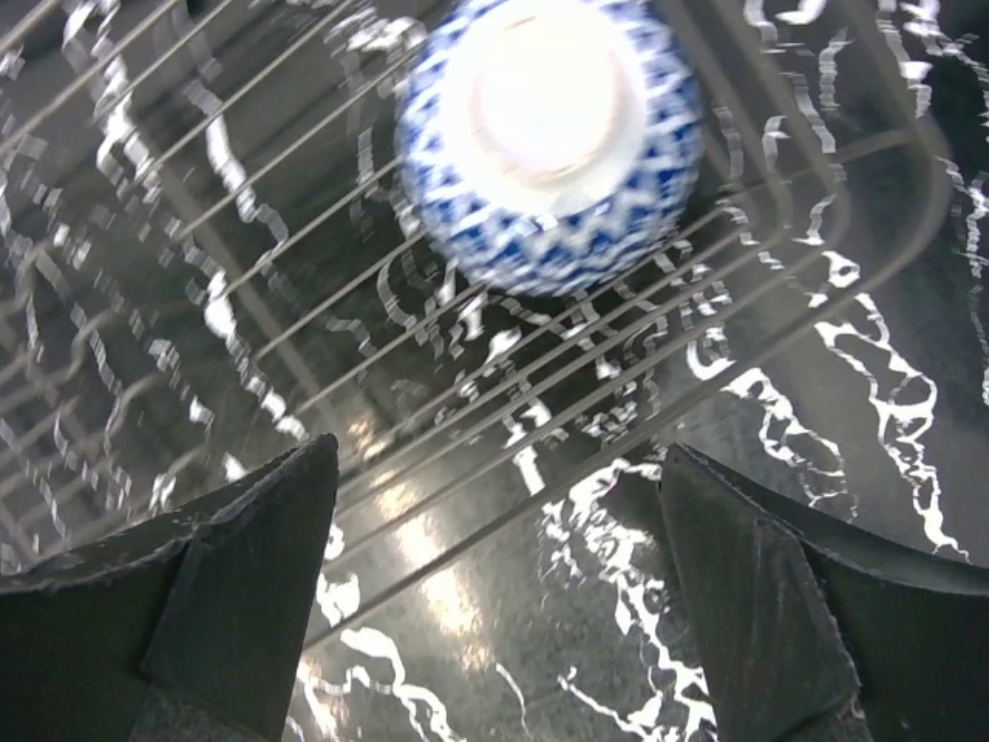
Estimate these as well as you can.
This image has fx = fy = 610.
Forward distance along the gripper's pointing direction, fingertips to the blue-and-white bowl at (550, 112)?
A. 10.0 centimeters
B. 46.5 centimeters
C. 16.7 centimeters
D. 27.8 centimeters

A

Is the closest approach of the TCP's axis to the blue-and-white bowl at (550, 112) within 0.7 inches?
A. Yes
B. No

B

